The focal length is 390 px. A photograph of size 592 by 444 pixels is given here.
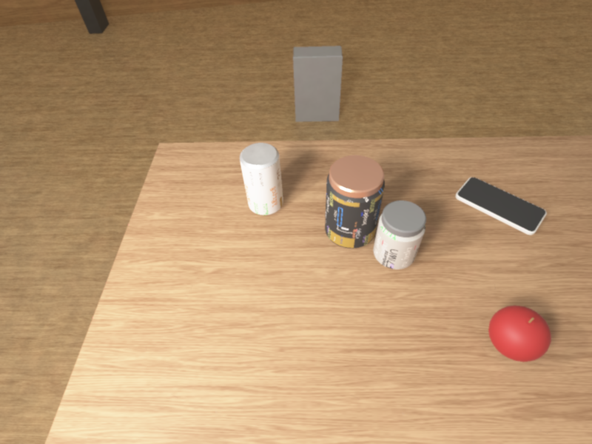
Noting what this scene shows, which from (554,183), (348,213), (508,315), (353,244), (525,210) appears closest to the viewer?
(508,315)

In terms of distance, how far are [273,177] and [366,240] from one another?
0.189 m

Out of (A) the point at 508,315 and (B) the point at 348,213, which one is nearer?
(A) the point at 508,315

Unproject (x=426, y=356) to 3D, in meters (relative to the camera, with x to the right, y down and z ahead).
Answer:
(0.183, 0.188, 0.540)

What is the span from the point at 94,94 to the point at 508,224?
8.089ft

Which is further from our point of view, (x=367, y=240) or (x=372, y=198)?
(x=367, y=240)

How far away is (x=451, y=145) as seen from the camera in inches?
32.56

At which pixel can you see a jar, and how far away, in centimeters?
(353, 200), 56.8 centimeters

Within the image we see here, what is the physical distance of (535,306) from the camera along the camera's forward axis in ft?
1.909

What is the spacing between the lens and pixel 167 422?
0.496 meters

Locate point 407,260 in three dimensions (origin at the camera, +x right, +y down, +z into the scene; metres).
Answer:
(0.176, 0.060, 0.609)

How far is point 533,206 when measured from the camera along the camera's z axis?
0.699 metres

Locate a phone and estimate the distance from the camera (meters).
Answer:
(502, 205), 0.702 meters

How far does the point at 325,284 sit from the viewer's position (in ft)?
2.030

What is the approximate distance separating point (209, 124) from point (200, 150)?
4.489 ft

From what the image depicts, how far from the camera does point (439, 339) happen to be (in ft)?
1.819

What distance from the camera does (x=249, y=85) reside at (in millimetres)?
2375

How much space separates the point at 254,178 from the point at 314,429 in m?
0.380

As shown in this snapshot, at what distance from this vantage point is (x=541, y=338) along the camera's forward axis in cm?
48.7

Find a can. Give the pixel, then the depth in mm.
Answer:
(262,177), 641 mm
